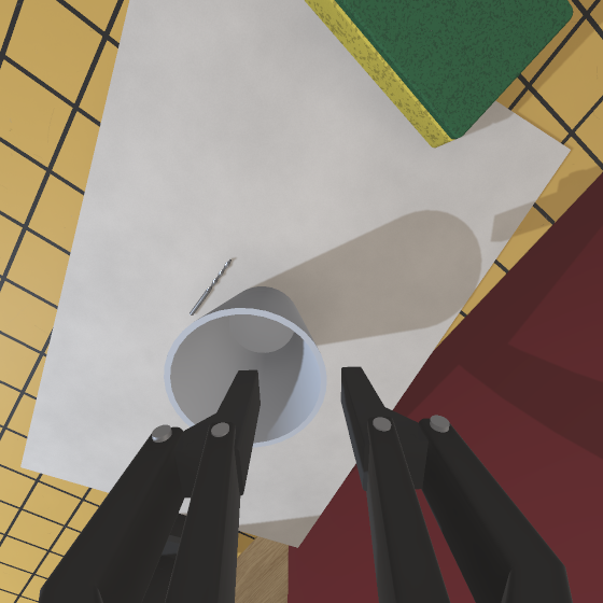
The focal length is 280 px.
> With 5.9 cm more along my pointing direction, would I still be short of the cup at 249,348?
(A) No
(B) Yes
(B)
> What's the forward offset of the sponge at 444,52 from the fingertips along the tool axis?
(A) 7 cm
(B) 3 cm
(A)
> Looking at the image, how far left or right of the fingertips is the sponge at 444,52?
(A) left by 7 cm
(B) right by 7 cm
(B)
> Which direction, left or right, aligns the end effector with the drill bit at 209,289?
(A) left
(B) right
(A)
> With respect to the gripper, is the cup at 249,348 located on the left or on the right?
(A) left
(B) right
(A)
